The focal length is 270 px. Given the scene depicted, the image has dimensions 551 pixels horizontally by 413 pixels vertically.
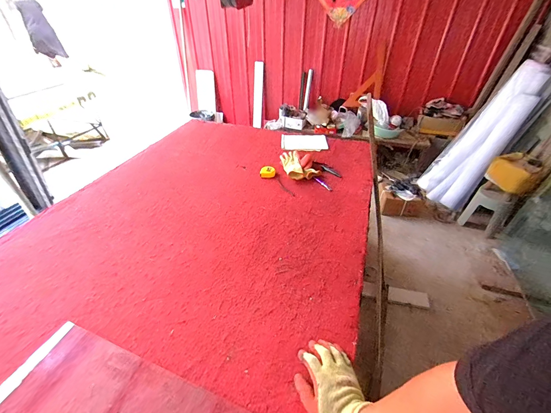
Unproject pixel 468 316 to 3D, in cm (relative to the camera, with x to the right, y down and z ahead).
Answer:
(121.3, 68.7, 166.4)

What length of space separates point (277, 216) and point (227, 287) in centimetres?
34.8

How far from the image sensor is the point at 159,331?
68.0 centimetres

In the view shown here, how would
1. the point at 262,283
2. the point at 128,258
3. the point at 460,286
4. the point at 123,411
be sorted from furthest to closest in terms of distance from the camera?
the point at 460,286, the point at 128,258, the point at 262,283, the point at 123,411

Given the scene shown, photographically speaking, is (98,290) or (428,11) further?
(428,11)

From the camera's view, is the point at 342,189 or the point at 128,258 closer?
the point at 128,258

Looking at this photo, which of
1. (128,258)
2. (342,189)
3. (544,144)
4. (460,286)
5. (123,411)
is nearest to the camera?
(123,411)

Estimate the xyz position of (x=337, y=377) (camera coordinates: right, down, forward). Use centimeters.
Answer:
(12.8, 35.3, 54.7)

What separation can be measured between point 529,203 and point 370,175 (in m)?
1.756

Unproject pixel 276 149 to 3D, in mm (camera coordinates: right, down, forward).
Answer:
(5, -308, 1430)

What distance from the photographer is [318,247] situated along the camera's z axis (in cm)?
90.1

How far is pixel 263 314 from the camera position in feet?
2.335

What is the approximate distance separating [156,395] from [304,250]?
539mm

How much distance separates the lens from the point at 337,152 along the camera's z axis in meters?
1.423

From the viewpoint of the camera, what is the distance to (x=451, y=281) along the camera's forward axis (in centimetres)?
184.8

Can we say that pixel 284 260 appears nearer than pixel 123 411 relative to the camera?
No

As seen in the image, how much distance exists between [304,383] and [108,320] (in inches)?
20.47

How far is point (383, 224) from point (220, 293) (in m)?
1.843

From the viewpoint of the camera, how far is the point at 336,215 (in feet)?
3.367

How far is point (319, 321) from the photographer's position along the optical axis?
2.270 feet

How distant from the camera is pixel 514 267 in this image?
1.962 metres

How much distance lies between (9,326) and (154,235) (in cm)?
41.9

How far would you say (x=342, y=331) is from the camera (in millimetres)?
673
